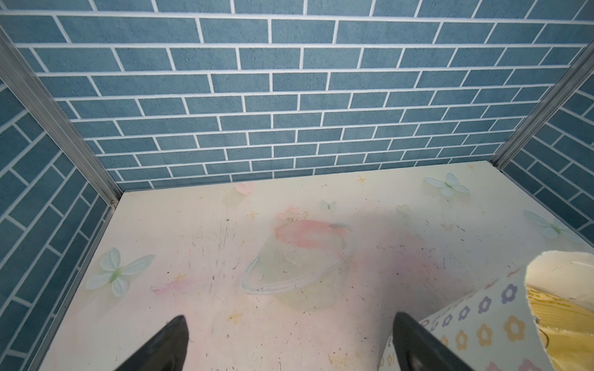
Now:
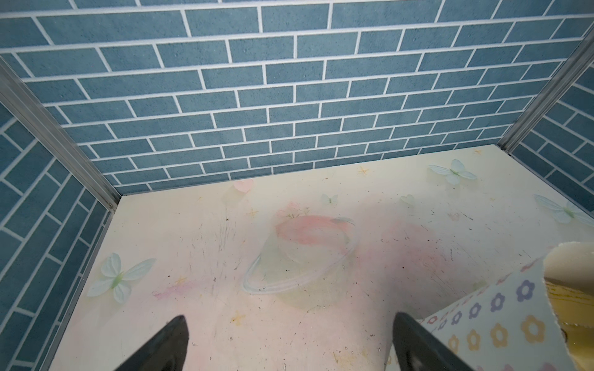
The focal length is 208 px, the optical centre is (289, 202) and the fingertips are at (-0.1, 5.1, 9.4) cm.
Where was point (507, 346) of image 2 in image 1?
[492, 345]
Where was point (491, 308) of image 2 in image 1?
[478, 310]
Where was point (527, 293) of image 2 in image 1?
[510, 296]
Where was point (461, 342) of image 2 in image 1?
[450, 342]
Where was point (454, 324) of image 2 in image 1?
[444, 325]
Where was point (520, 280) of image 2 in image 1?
[505, 284]
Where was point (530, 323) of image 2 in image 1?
[512, 323]
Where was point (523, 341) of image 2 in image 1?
[505, 339]
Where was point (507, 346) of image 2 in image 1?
[492, 345]
